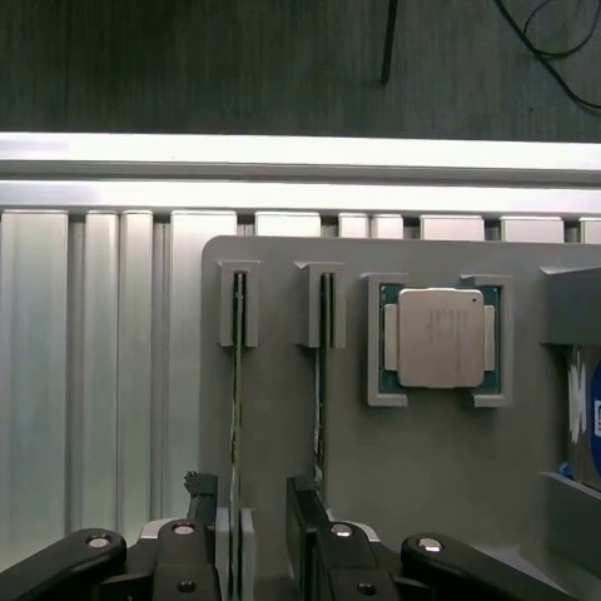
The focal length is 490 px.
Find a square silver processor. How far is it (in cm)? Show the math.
Location: (442, 351)
Edges: (386, 338), (485, 338)
Size in the image = 485 - 386 = 99 px
Real size ≈ 4.3 cm
Distance from the camera = focal length · real size / size in the image = 490 · 4.3 / 99 = 21.3 cm
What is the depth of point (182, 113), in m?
1.076
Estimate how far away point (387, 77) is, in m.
1.100
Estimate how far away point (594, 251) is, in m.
0.234
